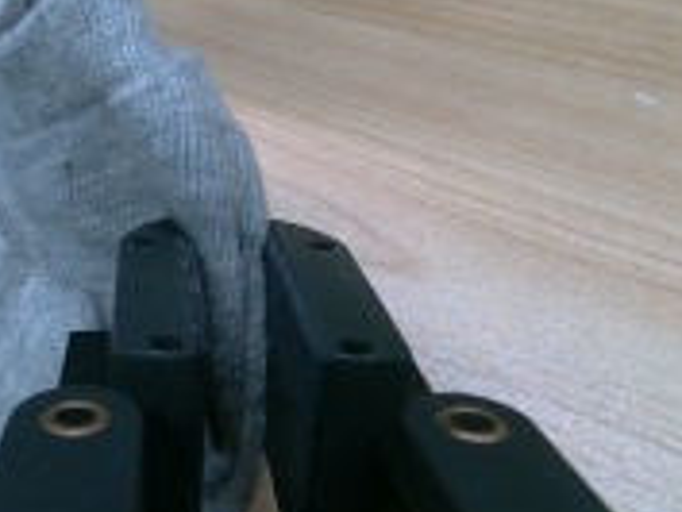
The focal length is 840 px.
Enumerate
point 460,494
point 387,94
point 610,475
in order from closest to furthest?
point 460,494 → point 610,475 → point 387,94

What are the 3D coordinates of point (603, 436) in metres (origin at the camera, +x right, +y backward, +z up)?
(0.035, -0.125, -0.025)

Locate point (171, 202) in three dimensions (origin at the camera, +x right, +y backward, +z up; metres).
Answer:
(-0.020, -0.095, 0.006)

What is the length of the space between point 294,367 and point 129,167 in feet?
0.11

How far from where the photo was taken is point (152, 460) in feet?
0.24

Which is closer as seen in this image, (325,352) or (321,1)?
(325,352)

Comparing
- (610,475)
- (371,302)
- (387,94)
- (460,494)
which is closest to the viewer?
(460,494)

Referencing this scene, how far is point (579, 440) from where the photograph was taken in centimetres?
12.5

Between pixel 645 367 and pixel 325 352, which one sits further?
pixel 645 367

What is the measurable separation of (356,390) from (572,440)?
6.0cm

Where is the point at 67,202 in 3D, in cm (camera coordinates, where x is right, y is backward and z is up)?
(-3.4, -10.2, 0.7)

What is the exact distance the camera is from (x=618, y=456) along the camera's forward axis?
0.12 metres

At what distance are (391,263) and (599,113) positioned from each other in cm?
4.7

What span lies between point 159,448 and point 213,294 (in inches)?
0.98

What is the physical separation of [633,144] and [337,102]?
5.0cm

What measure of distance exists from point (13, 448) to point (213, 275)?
3.8 cm

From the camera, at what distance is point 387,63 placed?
16.2 cm

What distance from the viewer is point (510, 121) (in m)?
0.15

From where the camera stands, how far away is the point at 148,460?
2.90 inches

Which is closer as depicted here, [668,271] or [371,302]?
[371,302]

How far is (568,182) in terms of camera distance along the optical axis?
0.15 meters

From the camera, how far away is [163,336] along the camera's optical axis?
0.247 feet

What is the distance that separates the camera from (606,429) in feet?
0.41
